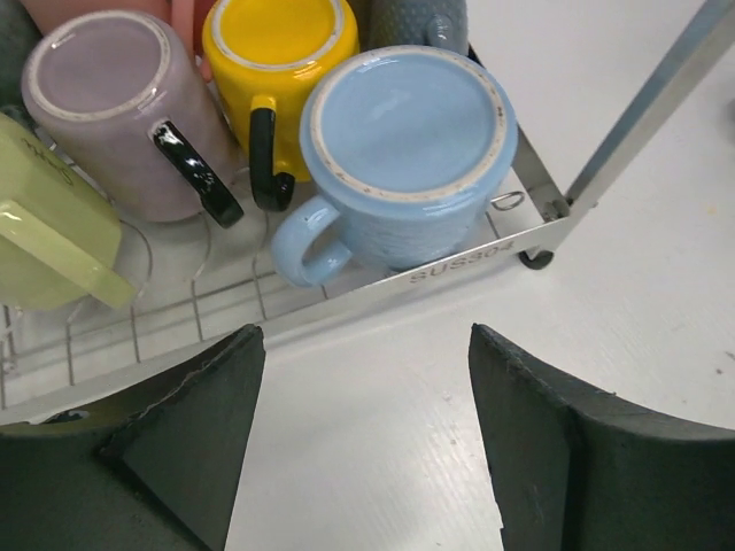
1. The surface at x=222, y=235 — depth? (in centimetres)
About 32.9 centimeters.
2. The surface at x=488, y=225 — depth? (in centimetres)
About 34.0 centimeters.
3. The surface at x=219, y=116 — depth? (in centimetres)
About 26.3 centimeters.
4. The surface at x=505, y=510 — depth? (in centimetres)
About 11.1 centimeters.
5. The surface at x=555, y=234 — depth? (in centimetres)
About 28.0 centimeters.
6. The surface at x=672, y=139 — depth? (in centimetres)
About 37.5 centimeters.
